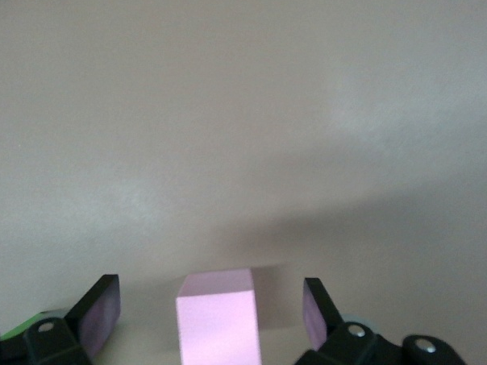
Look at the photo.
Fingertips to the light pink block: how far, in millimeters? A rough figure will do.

91

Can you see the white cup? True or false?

False.

